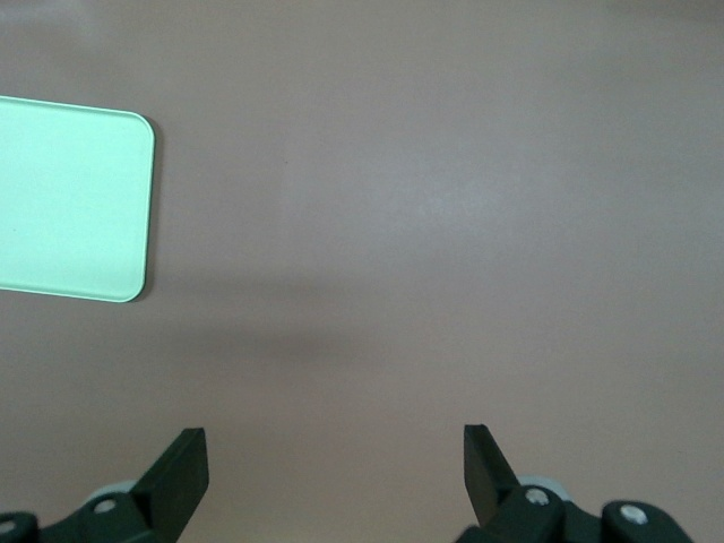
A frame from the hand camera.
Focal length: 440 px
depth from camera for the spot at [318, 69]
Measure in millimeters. Maybe 600 millimeters.
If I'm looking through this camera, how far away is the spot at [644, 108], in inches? It's roughly 23.7 inches from the lens.
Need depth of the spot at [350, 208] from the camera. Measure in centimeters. It's about 62.0 centimeters away.
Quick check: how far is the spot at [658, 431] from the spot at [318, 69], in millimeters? I'd say 725 millimeters.
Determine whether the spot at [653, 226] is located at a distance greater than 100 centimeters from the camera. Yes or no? no
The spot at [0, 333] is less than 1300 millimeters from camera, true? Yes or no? yes
